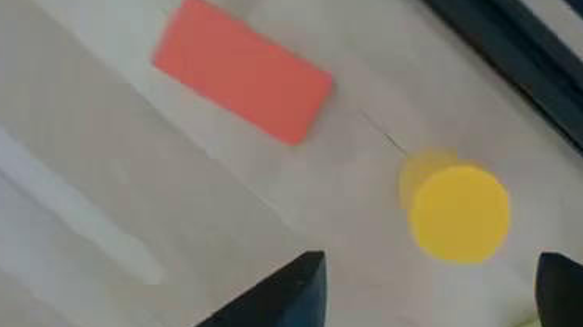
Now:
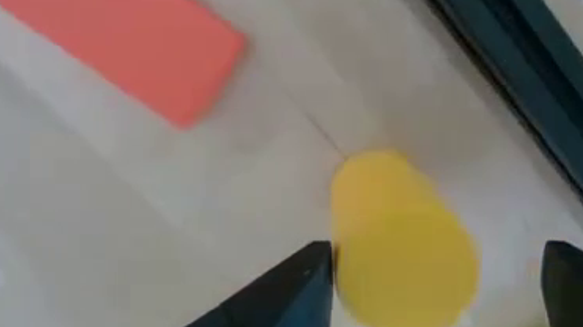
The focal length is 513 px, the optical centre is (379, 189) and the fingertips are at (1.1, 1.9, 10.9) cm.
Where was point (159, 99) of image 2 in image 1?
[278, 127]
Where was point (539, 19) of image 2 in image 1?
[539, 34]
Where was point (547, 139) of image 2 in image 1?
[570, 132]
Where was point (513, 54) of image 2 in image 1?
[525, 64]
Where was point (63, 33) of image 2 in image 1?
[212, 88]
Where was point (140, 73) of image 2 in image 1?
[264, 109]
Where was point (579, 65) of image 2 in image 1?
[576, 64]
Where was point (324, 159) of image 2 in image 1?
[393, 159]
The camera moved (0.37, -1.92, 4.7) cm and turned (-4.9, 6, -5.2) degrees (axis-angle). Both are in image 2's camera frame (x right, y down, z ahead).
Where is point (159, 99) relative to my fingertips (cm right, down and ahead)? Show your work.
In image 1: (278, 127)
Lens distortion: small
Corrected for the turn = (278, 127) rotated by (4.9, -6, 5.2) degrees = (227, 68)
Parallax in x = 227 - 159 = 68 px
Pixels from centre = 227 - 379 = -152 px
Depth = (focal length * move right - pixels from centre * move ahead) / parallax = (513 * 0.37 - (-152) * 4.7) / 68 = (189.81 - (-714.4)) / 68 = 904.21 / 68 = 13.3 cm
Right of the camera = (x - centre x) * depth / focal length = (159 - 379) * 13.3 / 513 = -5.7 cm
Down from the camera = (y - centre y) * depth / focal length = (99 - 189) * 13.3 / 513 = -2.3 cm
From the fingertips = (right, down, depth) - fingertips = (-5.7, -2.3, 13.3) - (1.1, 1.9, 10.9) = (-6.8, -4.2, 2.4) cm
If I closed now, would that point be between the fingertips? no
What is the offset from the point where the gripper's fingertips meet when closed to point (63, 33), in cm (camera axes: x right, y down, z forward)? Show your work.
In image 1: (212, 88)
Lens distortion: small
Corrected for the turn = (212, 88) rotated by (4.9, -6, 5.2) degrees = (158, 18)
Parallax in x = 158 - 63 = 95 px
Pixels from centre = 158 - 379 = -221 px
Depth = (focal length * move right - pixels from centre * move ahead) / parallax = (513 * 0.37 - (-221) * 4.7) / 95 = (189.81 - (-1038.7)) / 95 = 1228.51 / 95 = 12.9 cm
Right of the camera = (x - centre x) * depth / focal length = (63 - 379) * 12.9 / 513 = -7.9 cm
Down from the camera = (y - centre y) * depth / focal length = (33 - 189) * 12.9 / 513 = -3.9 cm
From the fingertips = (right, down, depth) - fingertips = (-7.9, -3.9, 12.9) - (1.1, 1.9, 10.9) = (-9.0, -5.8, 2.0) cm
If I closed now, would that point be between the fingertips? no
